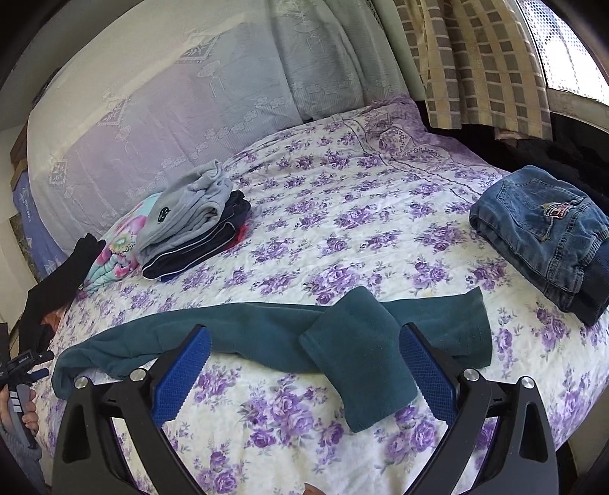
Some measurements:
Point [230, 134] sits 73.9 centimetres from the camera.
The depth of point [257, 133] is 74.3 centimetres.
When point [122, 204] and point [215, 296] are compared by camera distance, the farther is point [122, 204].
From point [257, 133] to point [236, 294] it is 65.8 centimetres.
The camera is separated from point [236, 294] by 32.5 centimetres.
